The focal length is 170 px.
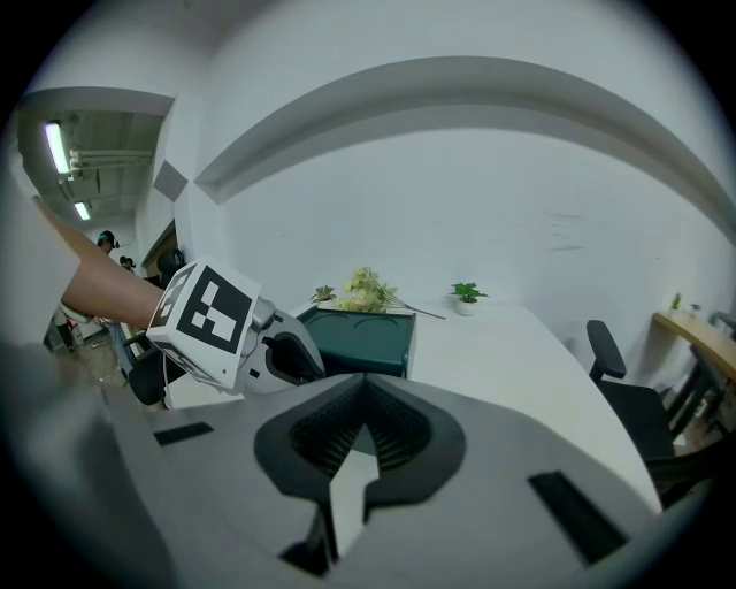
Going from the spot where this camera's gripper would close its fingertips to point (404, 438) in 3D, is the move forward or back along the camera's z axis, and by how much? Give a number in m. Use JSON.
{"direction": "back", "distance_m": 0.038}

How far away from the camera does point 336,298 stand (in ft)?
1.859

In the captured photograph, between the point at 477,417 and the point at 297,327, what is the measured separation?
212 millimetres

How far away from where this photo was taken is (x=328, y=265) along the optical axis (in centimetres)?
67.2

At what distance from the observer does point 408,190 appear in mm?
491

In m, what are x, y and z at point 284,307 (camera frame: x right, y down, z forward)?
(-0.437, 0.077, 0.840)

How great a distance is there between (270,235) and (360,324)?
688 millimetres

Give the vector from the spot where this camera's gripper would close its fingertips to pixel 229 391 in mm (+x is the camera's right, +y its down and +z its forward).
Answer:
(-120, 37, 13)

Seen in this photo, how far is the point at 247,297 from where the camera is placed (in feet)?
0.442

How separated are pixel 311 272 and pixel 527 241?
31.09 inches

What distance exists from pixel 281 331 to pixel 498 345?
39.6 cm

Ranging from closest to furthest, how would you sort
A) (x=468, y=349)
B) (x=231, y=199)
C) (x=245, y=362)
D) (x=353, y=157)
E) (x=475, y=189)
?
1. (x=245, y=362)
2. (x=468, y=349)
3. (x=475, y=189)
4. (x=353, y=157)
5. (x=231, y=199)

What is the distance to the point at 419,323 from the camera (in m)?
0.442

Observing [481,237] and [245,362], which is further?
[481,237]

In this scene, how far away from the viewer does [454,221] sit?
475 millimetres

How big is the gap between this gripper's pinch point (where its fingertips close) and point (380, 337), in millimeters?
177

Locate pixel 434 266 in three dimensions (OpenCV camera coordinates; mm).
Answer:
(208, -85, 537)

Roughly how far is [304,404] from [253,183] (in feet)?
3.315

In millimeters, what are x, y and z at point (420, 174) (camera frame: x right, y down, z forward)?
(156, -365, 464)

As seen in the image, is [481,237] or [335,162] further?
[335,162]

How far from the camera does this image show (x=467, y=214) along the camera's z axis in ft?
1.492

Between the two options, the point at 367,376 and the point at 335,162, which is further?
the point at 335,162

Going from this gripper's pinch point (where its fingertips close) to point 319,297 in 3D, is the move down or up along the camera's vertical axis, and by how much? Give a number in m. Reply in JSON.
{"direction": "up", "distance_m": 0.038}

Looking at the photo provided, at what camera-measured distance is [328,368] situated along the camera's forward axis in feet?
0.867

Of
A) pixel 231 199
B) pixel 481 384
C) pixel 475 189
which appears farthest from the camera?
pixel 231 199

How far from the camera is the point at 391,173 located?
490 mm

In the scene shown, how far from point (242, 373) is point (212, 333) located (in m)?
0.063
